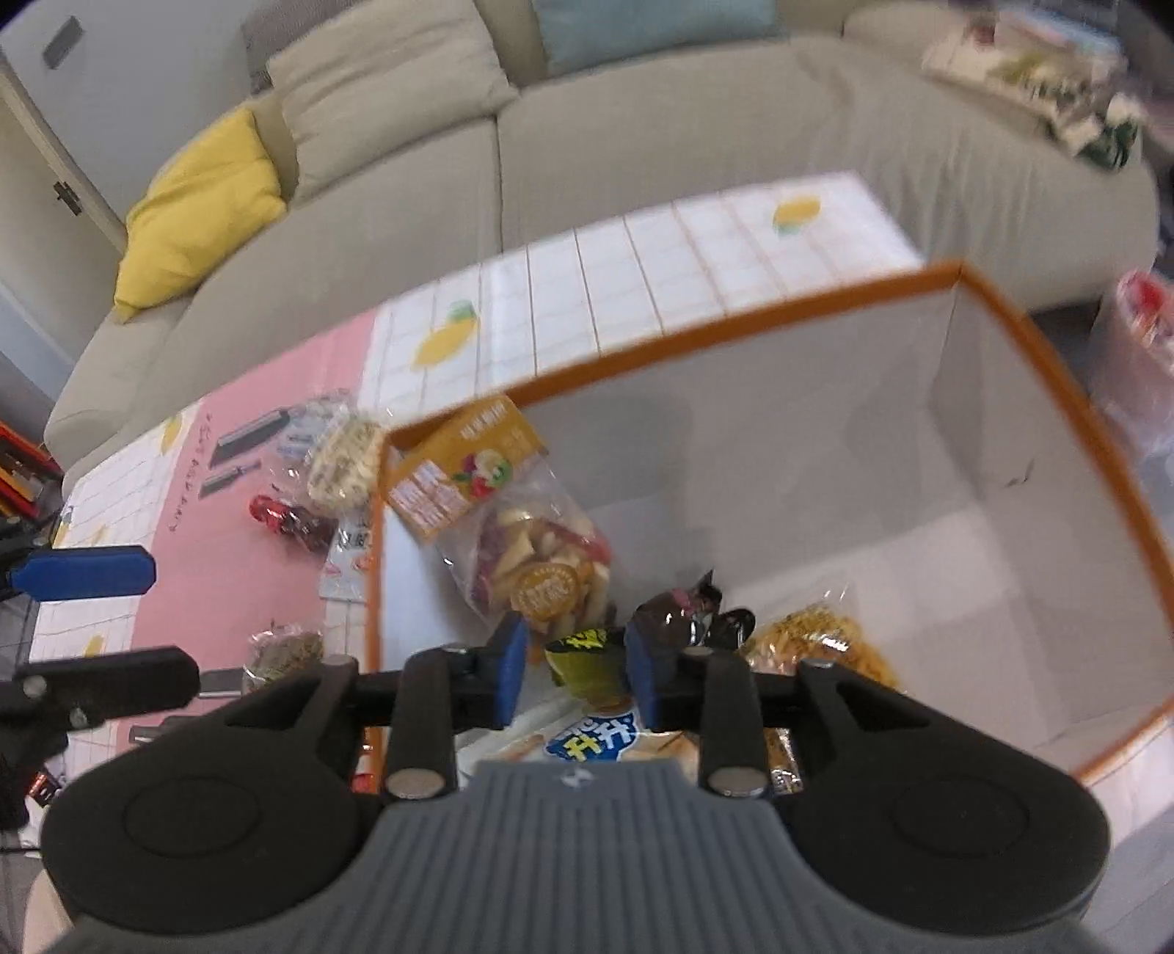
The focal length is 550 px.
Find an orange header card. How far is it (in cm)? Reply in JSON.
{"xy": [475, 455], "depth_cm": 23.2}
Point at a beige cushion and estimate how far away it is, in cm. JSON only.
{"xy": [389, 74], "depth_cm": 71.6}
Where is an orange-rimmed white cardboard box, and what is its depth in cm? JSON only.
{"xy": [894, 439], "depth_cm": 27.7}
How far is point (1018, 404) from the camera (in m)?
0.188
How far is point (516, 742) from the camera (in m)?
0.209
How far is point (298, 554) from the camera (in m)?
0.379
